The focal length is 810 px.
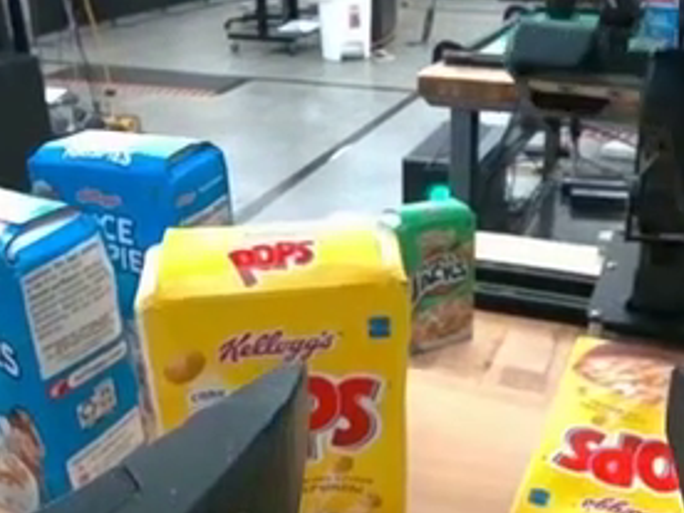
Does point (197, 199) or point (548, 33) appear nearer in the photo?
point (548, 33)

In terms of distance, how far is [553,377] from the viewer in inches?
26.00

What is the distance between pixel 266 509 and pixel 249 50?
5.83m

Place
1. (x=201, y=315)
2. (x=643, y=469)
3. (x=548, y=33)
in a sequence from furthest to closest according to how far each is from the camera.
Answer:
(x=548, y=33)
(x=643, y=469)
(x=201, y=315)

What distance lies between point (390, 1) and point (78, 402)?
220.92 inches

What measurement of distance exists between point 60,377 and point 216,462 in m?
0.23

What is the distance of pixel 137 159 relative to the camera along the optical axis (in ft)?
1.11

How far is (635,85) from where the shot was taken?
11.82 inches

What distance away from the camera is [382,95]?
4727 millimetres

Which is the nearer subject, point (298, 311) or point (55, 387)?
point (298, 311)

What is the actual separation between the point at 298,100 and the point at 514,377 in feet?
13.59

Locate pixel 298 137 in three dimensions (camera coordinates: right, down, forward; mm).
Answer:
(-204, -588, 4030)

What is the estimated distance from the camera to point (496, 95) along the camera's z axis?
1.79 meters

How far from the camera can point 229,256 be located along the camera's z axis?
23.7cm

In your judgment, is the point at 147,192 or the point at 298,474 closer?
the point at 298,474

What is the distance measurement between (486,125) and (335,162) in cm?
157.4

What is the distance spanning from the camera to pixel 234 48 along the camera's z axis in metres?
5.71

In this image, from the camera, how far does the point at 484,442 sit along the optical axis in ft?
1.16

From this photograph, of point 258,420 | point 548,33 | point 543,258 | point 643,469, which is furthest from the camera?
point 543,258

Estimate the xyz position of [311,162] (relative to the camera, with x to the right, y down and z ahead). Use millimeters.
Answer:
(-132, -428, 3703)

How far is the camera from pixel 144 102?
4.58 metres

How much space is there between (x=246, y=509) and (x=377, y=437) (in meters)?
0.17

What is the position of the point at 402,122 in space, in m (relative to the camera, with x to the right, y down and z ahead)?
(0.330, -0.709, 4.265)
